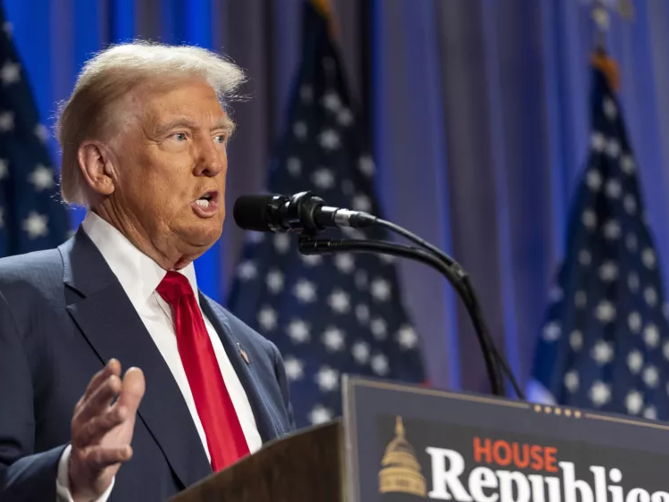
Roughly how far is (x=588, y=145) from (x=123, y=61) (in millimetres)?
5157

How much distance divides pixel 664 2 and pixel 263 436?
644cm

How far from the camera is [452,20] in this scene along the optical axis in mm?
9270

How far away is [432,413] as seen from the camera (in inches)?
93.9

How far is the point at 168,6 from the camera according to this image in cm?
781

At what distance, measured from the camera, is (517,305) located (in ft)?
29.6

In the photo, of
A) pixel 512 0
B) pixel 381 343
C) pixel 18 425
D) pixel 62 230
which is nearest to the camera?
pixel 18 425

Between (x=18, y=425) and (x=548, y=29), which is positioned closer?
(x=18, y=425)

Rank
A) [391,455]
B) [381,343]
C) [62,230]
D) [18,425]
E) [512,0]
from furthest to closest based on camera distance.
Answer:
[512,0], [381,343], [62,230], [18,425], [391,455]

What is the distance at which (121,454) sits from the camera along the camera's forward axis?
103 inches

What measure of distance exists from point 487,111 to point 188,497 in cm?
664

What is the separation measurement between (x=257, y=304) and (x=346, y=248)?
3268mm

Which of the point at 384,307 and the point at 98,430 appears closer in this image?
the point at 98,430

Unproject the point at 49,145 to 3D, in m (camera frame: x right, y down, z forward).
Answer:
(-0.85, -0.32, 7.02)

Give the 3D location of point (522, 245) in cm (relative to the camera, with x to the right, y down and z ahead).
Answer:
(73, -2, 919)

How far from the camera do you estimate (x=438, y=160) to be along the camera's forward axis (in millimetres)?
8879

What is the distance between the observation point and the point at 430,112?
8894 mm

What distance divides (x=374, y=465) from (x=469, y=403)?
0.61 feet

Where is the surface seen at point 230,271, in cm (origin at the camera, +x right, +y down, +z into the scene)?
(-34, 7, 770)

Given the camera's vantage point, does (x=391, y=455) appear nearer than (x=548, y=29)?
Yes

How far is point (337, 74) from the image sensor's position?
8.48 metres

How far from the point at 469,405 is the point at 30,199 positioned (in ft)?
14.8

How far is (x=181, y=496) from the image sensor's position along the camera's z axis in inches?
103
